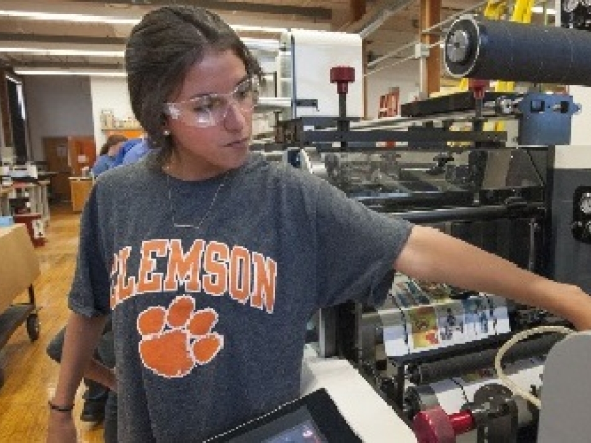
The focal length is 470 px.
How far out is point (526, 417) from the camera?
0.77 m

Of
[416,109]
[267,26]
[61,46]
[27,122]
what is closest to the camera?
[416,109]

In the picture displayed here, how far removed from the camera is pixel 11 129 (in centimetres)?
1108

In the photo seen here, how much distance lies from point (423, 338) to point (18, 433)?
7.36 ft

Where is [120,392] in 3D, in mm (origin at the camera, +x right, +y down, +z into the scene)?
(-322, 316, 892)

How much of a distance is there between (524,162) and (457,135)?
0.17 meters

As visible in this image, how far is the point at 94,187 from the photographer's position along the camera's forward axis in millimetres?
974

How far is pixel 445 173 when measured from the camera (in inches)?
46.5

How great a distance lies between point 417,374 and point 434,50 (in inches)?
170

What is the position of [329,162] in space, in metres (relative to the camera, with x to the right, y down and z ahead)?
(0.08, -0.13, 1.03)

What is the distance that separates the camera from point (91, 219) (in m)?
0.97

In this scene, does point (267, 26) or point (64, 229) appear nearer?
point (267, 26)

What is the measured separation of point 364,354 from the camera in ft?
3.24

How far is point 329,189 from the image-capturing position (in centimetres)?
84

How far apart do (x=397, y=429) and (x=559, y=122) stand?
864 mm

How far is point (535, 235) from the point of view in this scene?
1.11 meters

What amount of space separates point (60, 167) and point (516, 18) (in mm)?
12589

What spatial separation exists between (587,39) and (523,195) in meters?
0.64

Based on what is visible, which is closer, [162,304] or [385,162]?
[162,304]

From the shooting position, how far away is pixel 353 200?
84 cm

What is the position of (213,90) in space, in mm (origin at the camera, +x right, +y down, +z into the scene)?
(-135, -218, 794)

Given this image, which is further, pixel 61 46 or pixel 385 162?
pixel 61 46

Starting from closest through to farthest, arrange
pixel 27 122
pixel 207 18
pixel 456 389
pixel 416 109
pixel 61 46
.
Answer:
pixel 207 18, pixel 456 389, pixel 416 109, pixel 61 46, pixel 27 122
